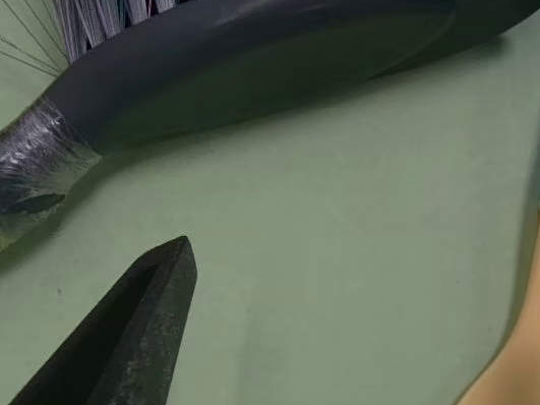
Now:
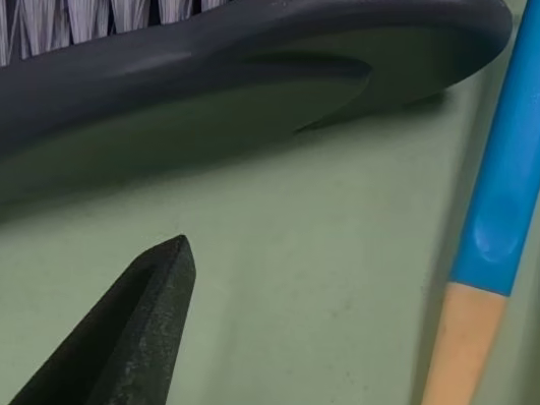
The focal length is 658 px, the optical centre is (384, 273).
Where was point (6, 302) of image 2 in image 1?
[145, 228]
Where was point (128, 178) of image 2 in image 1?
[247, 116]
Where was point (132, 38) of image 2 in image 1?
out of view
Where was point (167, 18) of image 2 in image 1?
out of view
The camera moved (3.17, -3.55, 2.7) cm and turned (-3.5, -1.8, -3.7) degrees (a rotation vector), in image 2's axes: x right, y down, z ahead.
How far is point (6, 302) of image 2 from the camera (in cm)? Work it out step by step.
In image 1: (145, 228)
Lens distortion: small
Corrected for the turn = (145, 228) rotated by (3.5, 1.8, 3.7) degrees = (171, 173)
Shift in x = 171 - 6 = 165 px
Pixels from centre = 171 - 384 = -213 px
Depth = (focal length · move right - pixels from centre · move ahead) / shift = (658 · 3.17 - (-213) · 2.7) / 165 = (2085.86 - (-575.1)) / 165 = 2660.96 / 165 = 16.1 cm
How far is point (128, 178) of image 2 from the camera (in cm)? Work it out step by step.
In image 1: (247, 116)
Lens distortion: small
Corrected for the turn = (247, 116) rotated by (3.5, 1.8, 3.7) degrees = (278, 66)
Shift in x = 278 - 128 = 150 px
Pixels from centre = 278 - 384 = -106 px
Depth = (focal length · move right - pixels from centre · move ahead) / shift = (658 · 3.17 - (-106) · 2.7) / 150 = (2085.86 - (-286.2)) / 150 = 2372.06 / 150 = 15.8 cm
